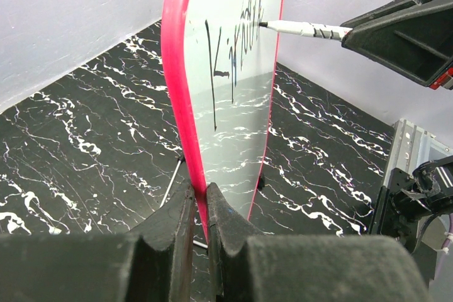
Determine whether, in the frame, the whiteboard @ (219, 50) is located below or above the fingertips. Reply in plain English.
In the frame, the whiteboard @ (219, 50) is above the fingertips.
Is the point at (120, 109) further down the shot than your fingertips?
No.
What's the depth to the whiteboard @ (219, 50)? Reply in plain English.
The z-distance from the camera to the whiteboard is 11.9cm.
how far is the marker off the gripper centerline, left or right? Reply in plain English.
For the fingers to line up with the marker, the hand should shift 7.9cm right.
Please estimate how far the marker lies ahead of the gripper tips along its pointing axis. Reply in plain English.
Depth-wise, along the approach, the marker lies in front of the fingers by 12.3cm.
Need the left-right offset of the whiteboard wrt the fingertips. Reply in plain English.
The left/right gap between the gripper fingers and the whiteboard measures 0.9cm right.
